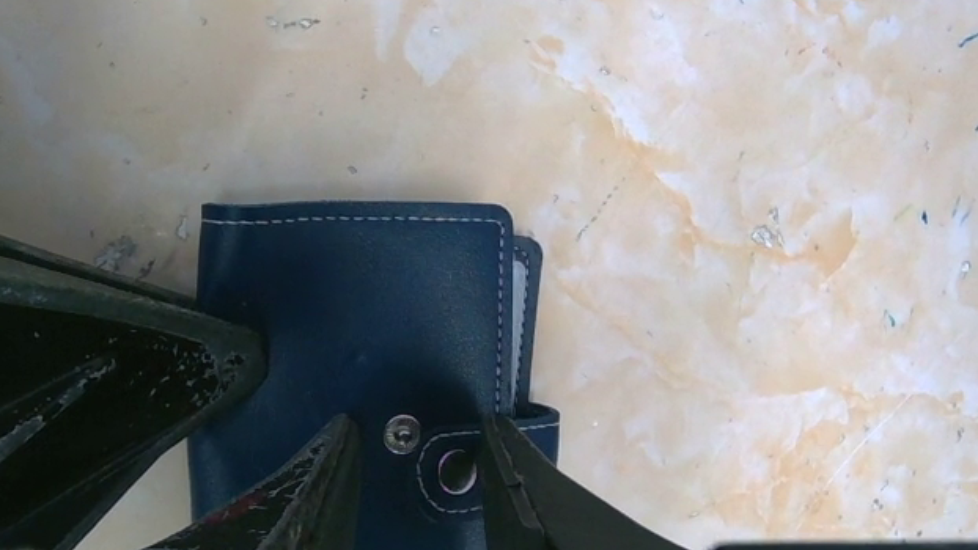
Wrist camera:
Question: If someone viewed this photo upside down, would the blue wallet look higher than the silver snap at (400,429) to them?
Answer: no

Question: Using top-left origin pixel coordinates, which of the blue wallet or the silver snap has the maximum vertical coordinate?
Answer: the silver snap

